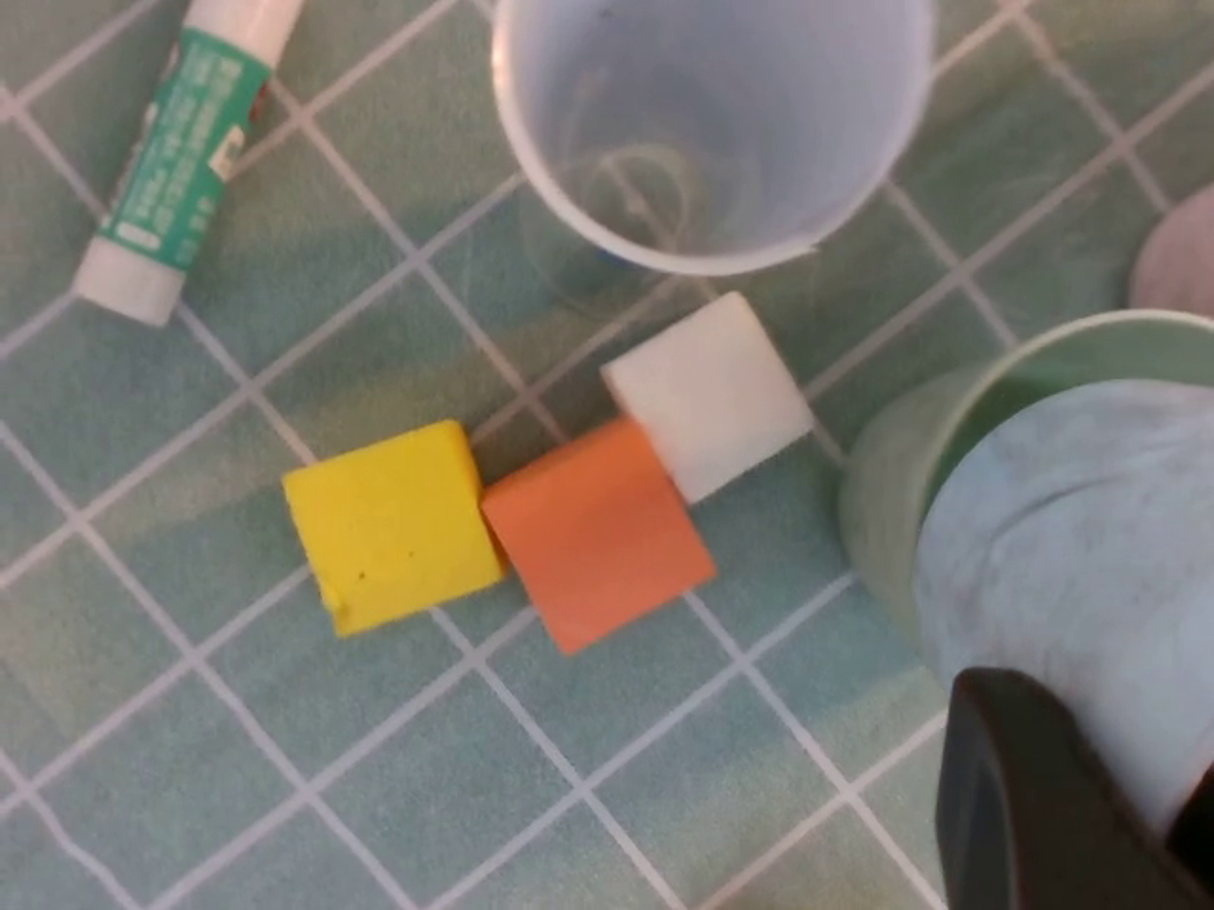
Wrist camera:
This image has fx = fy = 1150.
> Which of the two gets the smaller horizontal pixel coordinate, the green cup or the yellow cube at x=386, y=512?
the yellow cube
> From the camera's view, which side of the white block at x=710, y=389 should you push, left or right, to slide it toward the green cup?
left
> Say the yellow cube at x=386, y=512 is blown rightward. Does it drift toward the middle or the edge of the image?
the middle
